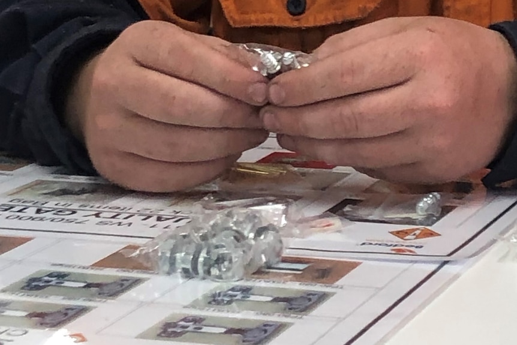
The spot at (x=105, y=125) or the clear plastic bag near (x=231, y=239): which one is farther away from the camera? The spot at (x=105, y=125)
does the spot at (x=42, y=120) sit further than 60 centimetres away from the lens Yep
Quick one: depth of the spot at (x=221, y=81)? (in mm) 839 millimetres
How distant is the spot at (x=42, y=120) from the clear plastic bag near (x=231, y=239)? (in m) 0.262 metres
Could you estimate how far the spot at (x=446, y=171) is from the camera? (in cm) 86.4 centimetres
